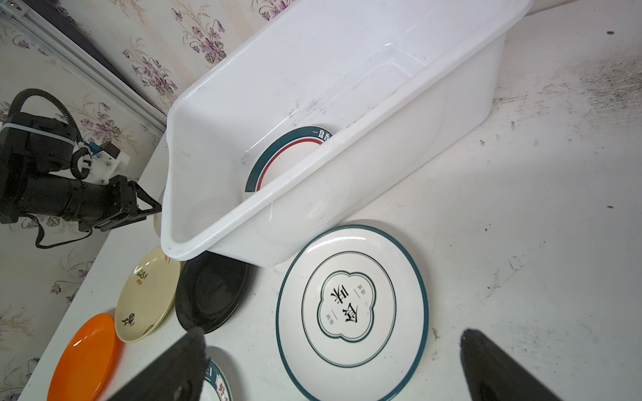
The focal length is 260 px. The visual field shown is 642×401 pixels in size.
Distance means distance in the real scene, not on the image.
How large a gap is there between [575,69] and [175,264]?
65.5 cm

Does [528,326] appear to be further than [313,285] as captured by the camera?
No

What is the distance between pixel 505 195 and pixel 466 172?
0.159 ft

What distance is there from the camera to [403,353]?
0.26 metres

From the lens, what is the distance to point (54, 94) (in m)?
0.64

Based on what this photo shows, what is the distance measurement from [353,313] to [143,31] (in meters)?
0.74

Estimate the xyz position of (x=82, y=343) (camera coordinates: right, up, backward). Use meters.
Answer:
(-0.428, -0.240, -0.495)

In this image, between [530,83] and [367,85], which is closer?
[530,83]

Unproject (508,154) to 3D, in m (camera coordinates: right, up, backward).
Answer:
(0.222, 0.051, -0.298)

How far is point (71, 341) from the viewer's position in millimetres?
503

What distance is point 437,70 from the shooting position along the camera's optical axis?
0.21 metres

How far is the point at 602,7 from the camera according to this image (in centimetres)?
32.3

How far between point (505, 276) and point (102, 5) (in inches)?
35.33

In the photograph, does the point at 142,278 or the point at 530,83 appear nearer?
the point at 530,83

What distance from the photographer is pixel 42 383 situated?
52.1cm

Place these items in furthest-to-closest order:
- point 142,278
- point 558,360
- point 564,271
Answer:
point 142,278 → point 564,271 → point 558,360

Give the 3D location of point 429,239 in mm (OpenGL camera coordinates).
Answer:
(126, -42, -299)

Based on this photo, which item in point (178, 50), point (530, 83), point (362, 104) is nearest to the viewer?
point (530, 83)

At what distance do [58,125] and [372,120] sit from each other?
46.9cm

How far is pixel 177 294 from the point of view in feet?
1.40

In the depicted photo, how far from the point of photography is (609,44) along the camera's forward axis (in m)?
0.30

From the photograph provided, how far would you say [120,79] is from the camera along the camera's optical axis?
0.75m

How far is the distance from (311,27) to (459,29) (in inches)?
9.17
